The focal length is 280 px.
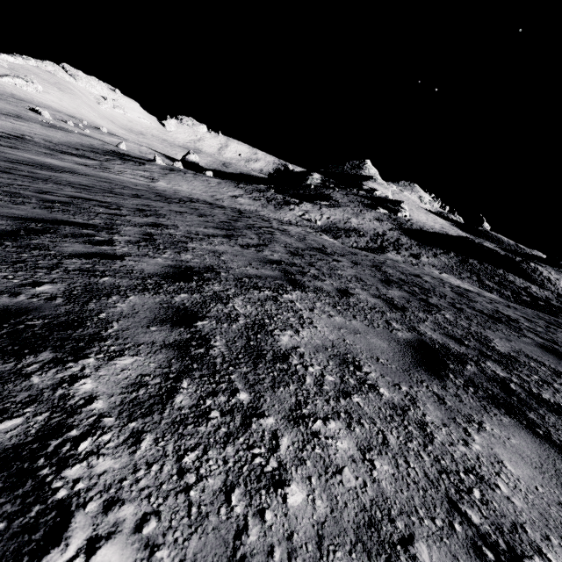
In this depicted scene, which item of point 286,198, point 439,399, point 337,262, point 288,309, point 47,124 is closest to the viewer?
point 439,399

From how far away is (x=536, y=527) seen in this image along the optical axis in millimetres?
1245

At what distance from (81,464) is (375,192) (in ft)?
218

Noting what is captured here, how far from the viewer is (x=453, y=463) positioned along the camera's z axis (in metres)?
1.50

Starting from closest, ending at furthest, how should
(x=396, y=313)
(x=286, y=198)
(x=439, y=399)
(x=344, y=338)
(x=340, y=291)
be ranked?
(x=439, y=399) → (x=344, y=338) → (x=396, y=313) → (x=340, y=291) → (x=286, y=198)

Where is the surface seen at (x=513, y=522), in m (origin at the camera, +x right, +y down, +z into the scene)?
(1.01, 1.06, 1.23)

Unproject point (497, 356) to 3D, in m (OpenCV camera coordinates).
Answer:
(3.14, 1.09, 4.07)

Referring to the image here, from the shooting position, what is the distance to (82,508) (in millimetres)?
779

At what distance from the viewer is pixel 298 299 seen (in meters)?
4.00

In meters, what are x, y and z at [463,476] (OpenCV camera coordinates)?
(0.92, 0.99, 1.42)

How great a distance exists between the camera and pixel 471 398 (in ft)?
8.07

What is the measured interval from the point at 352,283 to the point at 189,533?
6487 millimetres

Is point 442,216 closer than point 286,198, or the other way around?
point 286,198

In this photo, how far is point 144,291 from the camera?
259 centimetres

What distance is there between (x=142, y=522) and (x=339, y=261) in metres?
10.2

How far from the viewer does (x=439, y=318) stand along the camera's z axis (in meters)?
5.62

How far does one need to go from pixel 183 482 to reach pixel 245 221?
577 inches

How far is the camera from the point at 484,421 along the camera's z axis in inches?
82.4

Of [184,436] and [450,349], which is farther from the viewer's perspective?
[450,349]

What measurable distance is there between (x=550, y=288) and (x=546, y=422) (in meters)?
31.7

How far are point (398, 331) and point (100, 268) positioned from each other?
3.77m

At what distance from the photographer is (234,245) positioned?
7.40 m

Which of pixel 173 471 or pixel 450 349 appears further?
pixel 450 349
